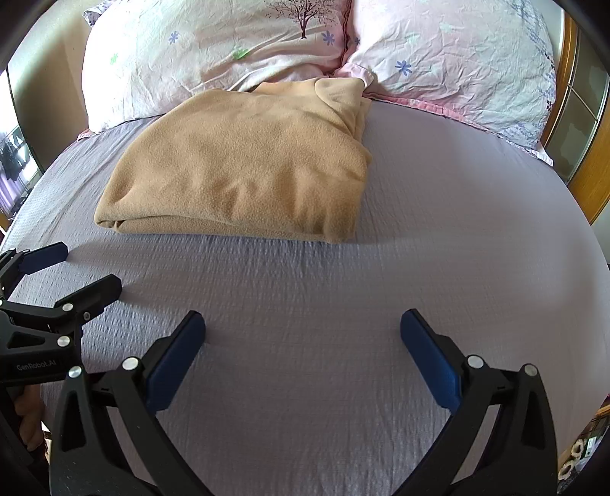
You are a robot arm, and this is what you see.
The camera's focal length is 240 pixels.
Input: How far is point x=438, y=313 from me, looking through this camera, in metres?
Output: 0.116 m.
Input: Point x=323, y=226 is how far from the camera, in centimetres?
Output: 11.5 cm.
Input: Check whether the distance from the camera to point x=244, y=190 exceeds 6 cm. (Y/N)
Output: Y.
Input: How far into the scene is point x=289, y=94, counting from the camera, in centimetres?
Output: 22.1 cm.
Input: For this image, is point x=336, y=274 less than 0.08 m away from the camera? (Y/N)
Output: N.
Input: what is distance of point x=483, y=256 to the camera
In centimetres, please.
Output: 14.0 cm.
